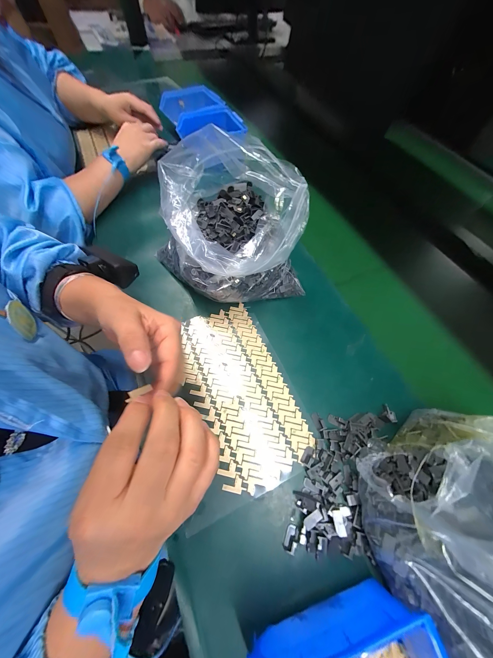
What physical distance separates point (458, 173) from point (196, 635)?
101.0 centimetres

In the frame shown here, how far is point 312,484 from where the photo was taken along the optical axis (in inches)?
9.53

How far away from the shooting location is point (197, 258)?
26.9 cm

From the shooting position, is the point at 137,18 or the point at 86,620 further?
the point at 137,18

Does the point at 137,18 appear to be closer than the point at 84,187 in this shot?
No

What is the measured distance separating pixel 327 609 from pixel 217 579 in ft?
0.345

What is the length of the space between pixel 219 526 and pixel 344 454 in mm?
162

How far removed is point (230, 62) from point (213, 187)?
2.956ft

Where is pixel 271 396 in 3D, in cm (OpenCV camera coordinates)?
(3.5, 9.2, 28.7)

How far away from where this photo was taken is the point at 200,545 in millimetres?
220

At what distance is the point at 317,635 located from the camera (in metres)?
0.170

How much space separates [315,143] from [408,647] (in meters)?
1.086

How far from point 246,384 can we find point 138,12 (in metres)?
1.147

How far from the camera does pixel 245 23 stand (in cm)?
86.8

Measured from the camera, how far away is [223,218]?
12.34 inches

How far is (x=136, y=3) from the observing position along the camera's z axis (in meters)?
0.657

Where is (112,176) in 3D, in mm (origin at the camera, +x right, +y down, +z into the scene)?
(-252, -285, 411)

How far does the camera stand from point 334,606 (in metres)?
0.192

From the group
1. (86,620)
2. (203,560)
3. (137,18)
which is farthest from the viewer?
(137,18)

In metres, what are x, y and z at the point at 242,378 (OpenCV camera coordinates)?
(-0.005, 0.070, 0.297)

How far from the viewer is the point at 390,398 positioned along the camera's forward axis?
285 millimetres

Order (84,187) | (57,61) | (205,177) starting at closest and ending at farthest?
(205,177) → (84,187) → (57,61)
